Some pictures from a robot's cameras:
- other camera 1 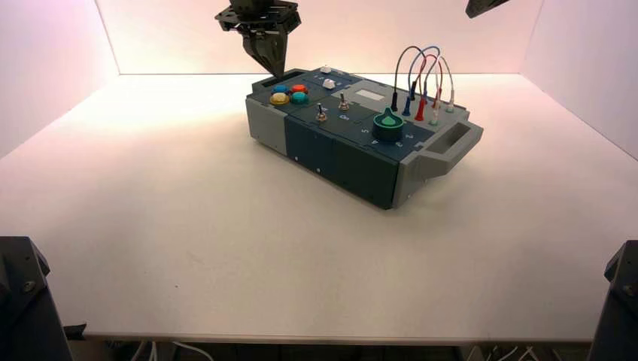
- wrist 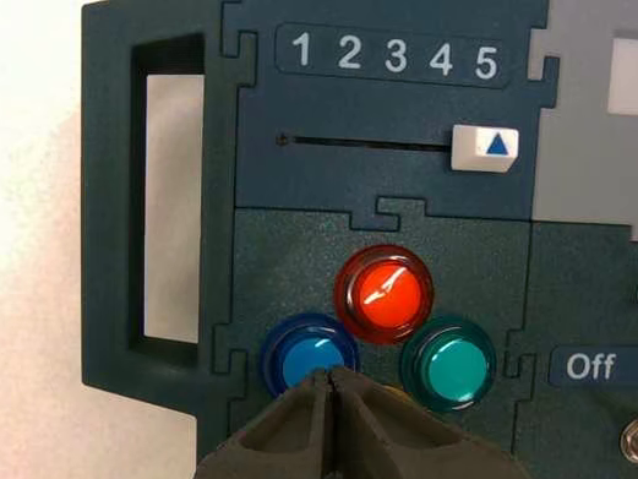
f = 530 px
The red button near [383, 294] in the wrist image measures 1.3in across.
